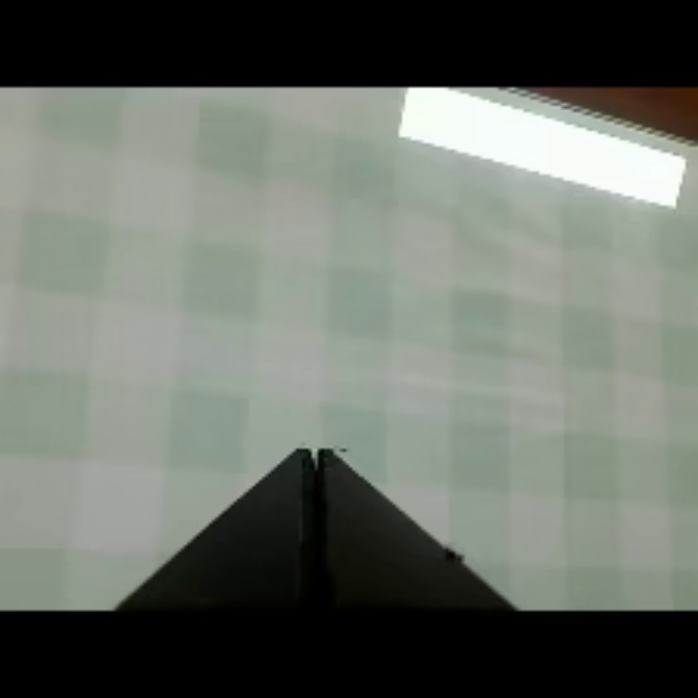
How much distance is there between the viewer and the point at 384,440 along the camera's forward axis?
0.400m

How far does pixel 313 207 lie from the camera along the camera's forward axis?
1.340ft

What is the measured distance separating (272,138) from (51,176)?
117 mm

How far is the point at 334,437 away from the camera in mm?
390

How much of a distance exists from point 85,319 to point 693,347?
1.245 ft

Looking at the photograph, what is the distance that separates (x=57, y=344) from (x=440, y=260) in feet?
0.704

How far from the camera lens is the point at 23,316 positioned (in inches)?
13.62

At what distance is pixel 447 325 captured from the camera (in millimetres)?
426

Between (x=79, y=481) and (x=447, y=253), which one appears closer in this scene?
(x=79, y=481)

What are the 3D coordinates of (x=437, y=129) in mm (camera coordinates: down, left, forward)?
(-138, -67, 447)

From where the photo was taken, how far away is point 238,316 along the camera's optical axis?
0.383 meters

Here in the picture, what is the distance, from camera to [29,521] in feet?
1.088

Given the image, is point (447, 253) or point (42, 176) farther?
point (447, 253)

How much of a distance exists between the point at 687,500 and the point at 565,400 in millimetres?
106

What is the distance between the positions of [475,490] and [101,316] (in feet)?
0.719

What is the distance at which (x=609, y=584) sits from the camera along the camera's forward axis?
1.428 feet

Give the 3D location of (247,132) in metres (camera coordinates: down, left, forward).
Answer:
(-0.123, 0.042, 0.402)

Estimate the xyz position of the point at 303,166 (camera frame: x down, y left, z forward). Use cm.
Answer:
(-10.7, 1.2, 41.1)

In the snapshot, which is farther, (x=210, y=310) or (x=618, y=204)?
(x=618, y=204)

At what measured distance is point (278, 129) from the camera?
0.409 meters

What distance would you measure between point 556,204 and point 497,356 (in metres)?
0.112
